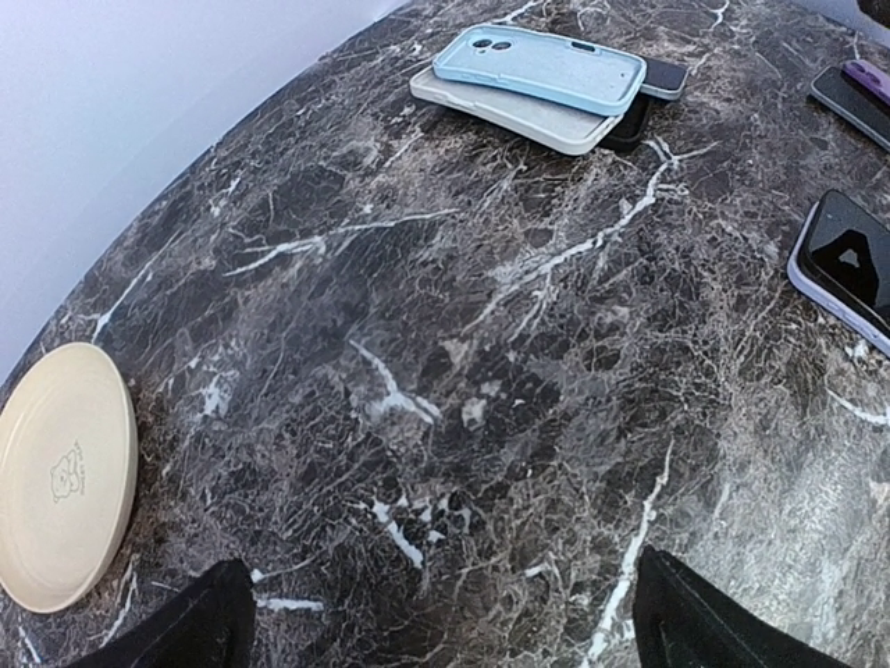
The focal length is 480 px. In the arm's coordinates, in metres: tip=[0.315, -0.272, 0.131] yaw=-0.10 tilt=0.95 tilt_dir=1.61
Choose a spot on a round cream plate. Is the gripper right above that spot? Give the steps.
Round cream plate: at (70, 452)
Where the gripper would land: (495, 584)
Gap right in the image ~ -0.301 m
Gap up in the image ~ 0.063 m
Image right, in the arm's axes = (cos(yaw), sin(yaw)) = (cos(-0.10), sin(-0.10)) = (0.995, -0.100)
Image up, in the arm's axes = (-sin(yaw), cos(yaw)) = (0.100, 0.995)
Move = gap right * image right + gap up * image up = -0.301 * (0.995, -0.100) + 0.063 * (0.100, 0.995) = (-0.293, 0.093) m
Target = tip + move = (0.315, -0.272) + (-0.293, 0.093) = (0.022, -0.179) m
Distance to move = sqrt((-0.293)**2 + 0.093**2) = 0.307 m
Lined up (within 0.02 m)? 0.307 >= 0.02, so no
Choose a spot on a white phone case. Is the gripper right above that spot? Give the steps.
White phone case: at (570, 131)
Where the gripper would land: (495, 584)
Gap right in the image ~ 0.069 m
Gap up in the image ~ 0.249 m
Image right, in the arm's axes = (cos(yaw), sin(yaw)) = (cos(-0.10), sin(-0.10)) = (0.995, -0.100)
Image up, in the arm's axes = (-sin(yaw), cos(yaw)) = (0.100, 0.995)
Move = gap right * image right + gap up * image up = 0.069 * (0.995, -0.100) + 0.249 * (0.100, 0.995) = (0.094, 0.241) m
Target = tip + move = (0.315, -0.272) + (0.094, 0.241) = (0.409, -0.031) m
Distance to move = sqrt(0.094**2 + 0.241**2) = 0.259 m
Lined up (within 0.02 m)? 0.259 >= 0.02, so no
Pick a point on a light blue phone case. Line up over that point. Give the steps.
Light blue phone case: at (581, 75)
Where the gripper would land: (495, 584)
Gap right in the image ~ 0.089 m
Gap up in the image ~ 0.298 m
Image right, in the arm's axes = (cos(yaw), sin(yaw)) = (cos(-0.10), sin(-0.10)) = (0.995, -0.100)
Image up, in the arm's axes = (-sin(yaw), cos(yaw)) = (0.100, 0.995)
Move = gap right * image right + gap up * image up = 0.089 * (0.995, -0.100) + 0.298 * (0.100, 0.995) = (0.118, 0.288) m
Target = tip + move = (0.315, -0.272) + (0.118, 0.288) = (0.433, 0.016) m
Distance to move = sqrt(0.118**2 + 0.288**2) = 0.311 m
Lined up already (within 0.02 m)? 0.311 >= 0.02, so no
